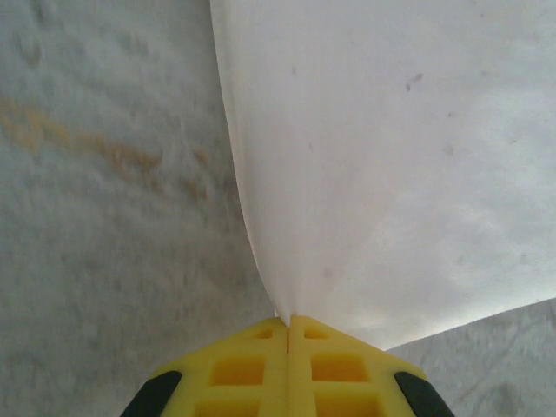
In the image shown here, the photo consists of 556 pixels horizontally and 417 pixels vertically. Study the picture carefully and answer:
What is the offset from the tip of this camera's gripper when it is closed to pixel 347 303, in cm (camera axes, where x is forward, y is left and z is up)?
(2.6, -2.2, 0.2)

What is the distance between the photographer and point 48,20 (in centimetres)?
8.2

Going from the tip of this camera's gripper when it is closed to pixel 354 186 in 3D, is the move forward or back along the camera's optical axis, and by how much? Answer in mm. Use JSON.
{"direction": "forward", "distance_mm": 22}

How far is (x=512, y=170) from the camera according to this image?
5.14 inches

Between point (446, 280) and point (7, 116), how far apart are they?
0.147 m

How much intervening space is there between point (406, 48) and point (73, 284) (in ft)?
0.408

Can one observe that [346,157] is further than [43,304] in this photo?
Yes

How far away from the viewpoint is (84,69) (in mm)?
85

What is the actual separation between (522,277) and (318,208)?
3.86 inches

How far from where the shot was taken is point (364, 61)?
0.110 m

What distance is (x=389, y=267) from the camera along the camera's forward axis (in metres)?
0.122

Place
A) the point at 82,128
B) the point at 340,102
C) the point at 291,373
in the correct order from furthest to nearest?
the point at 340,102, the point at 82,128, the point at 291,373

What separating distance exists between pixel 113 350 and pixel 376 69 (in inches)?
4.63

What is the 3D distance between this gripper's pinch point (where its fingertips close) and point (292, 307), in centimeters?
1.1

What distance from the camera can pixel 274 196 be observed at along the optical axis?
107 millimetres

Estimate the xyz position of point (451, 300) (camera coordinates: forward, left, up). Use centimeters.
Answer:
(13.2, -6.6, -3.6)

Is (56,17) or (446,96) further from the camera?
(446,96)

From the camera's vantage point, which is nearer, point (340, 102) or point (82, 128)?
point (82, 128)

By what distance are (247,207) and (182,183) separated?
2.0cm

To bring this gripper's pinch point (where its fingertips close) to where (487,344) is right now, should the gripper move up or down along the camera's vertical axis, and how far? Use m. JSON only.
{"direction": "down", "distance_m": 0.023}

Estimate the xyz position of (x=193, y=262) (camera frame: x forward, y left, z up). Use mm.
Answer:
(100, 26, -16)

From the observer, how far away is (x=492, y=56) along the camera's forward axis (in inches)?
4.86

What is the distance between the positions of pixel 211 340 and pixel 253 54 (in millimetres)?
87

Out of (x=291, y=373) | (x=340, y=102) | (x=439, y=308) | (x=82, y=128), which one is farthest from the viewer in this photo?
(x=439, y=308)

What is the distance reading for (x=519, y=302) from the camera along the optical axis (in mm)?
145

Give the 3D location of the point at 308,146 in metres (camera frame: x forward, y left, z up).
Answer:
(0.108, -0.008, 0.020)

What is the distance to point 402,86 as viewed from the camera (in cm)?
11.5
